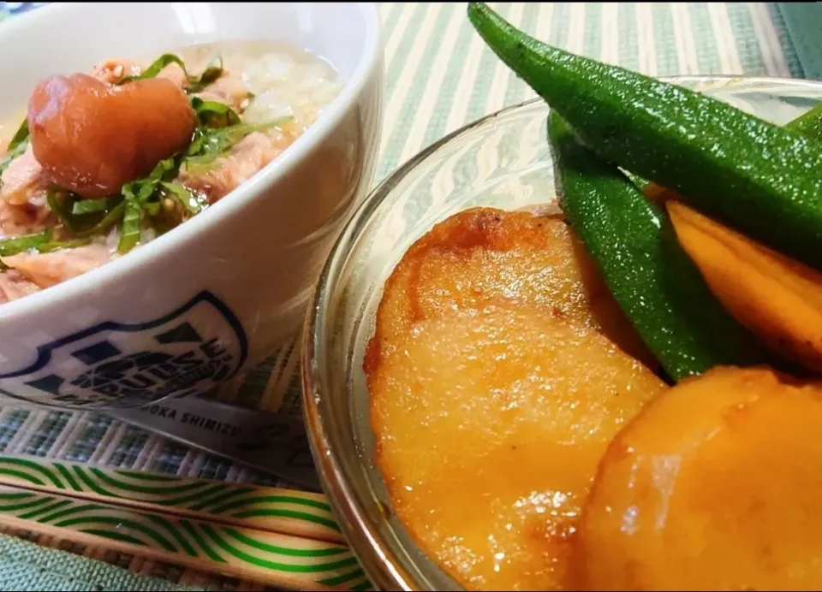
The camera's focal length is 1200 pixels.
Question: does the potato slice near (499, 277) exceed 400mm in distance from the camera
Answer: no

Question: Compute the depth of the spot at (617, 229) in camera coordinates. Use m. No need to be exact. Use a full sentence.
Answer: The spot at (617, 229) has a depth from the camera of 0.22m.

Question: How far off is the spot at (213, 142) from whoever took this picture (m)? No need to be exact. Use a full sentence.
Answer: The depth of the spot at (213, 142) is 0.27m.

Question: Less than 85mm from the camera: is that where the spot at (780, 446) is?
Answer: no

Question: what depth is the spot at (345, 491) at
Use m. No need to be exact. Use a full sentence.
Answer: Measured from the camera, the spot at (345, 491) is 0.20m away.

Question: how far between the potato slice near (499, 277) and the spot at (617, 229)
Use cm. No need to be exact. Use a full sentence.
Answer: The distance of the potato slice near (499, 277) from the spot at (617, 229) is about 2cm.

